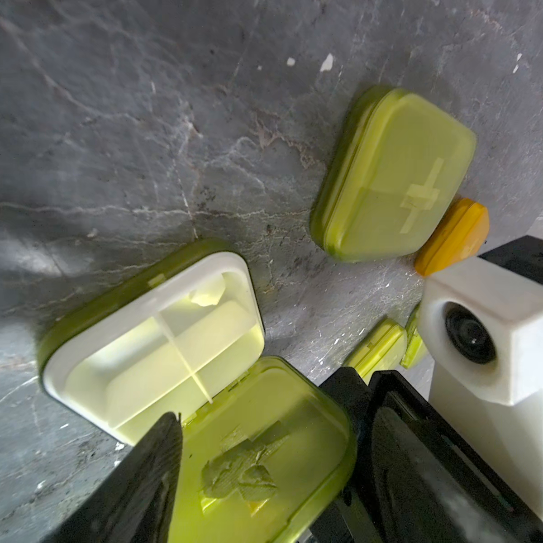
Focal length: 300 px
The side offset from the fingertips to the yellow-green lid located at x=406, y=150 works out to 5.1 cm to the right.
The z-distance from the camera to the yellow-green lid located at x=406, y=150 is 12.1 cm.
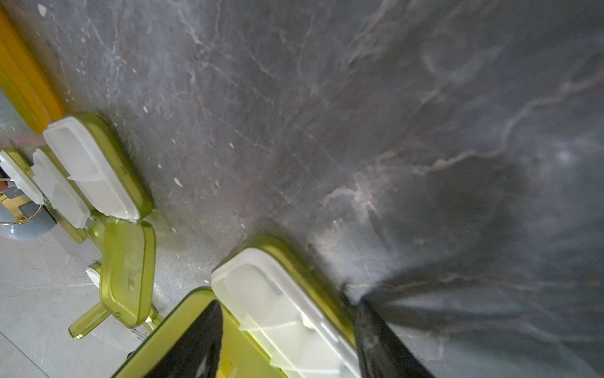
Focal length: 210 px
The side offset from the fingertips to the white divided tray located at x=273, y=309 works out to 1.0 cm to the left.
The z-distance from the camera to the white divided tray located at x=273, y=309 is 10.7 cm.
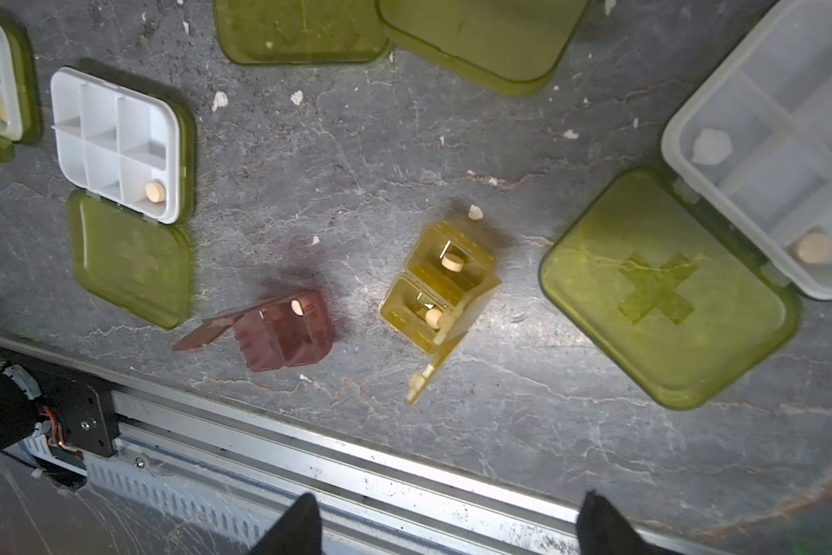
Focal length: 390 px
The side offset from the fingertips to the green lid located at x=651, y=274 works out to 9.1 cm to the right.
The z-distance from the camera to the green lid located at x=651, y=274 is 18.4 cm.
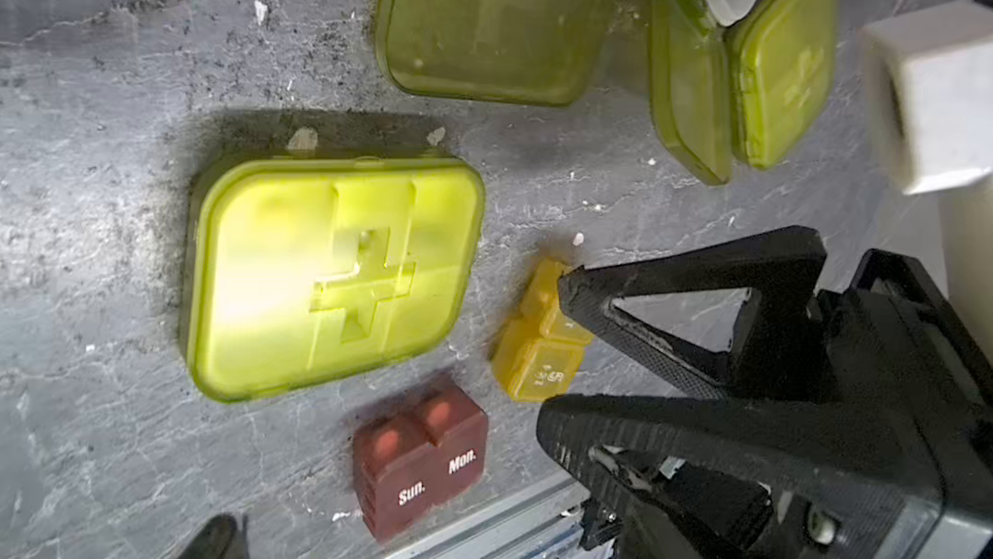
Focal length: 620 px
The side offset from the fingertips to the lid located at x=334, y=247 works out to 2.9 cm to the left.
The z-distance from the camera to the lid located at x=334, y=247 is 18.2 cm.
